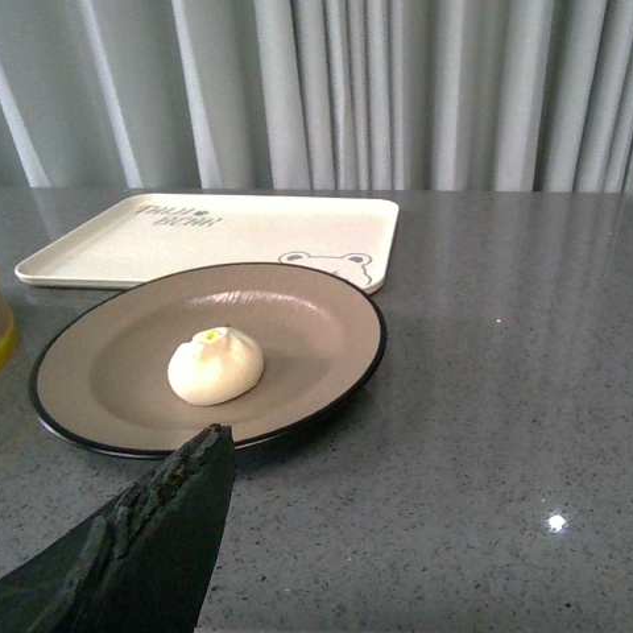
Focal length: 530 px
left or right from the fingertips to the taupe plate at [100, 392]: left
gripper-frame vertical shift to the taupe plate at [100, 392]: down: 0.128 m
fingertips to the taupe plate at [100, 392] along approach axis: 0.180 m
